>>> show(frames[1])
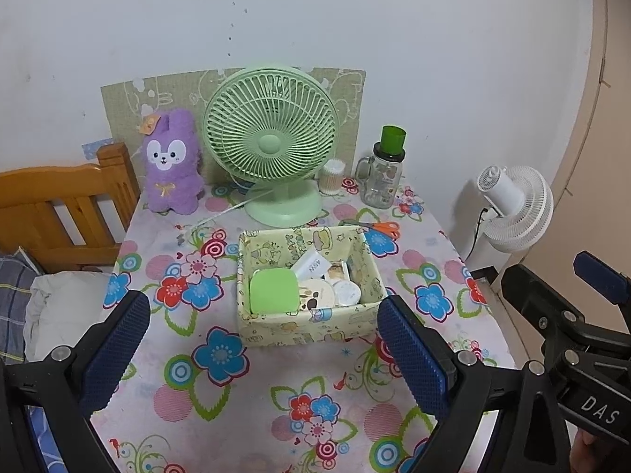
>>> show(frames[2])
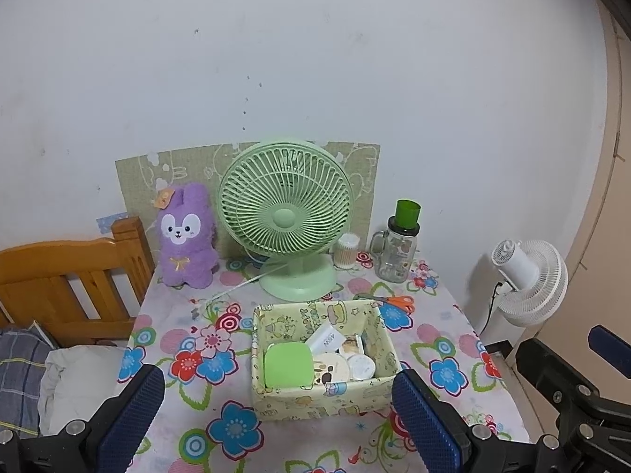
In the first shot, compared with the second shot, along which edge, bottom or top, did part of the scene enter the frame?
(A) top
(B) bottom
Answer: B
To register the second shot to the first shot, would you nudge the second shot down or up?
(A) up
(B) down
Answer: A
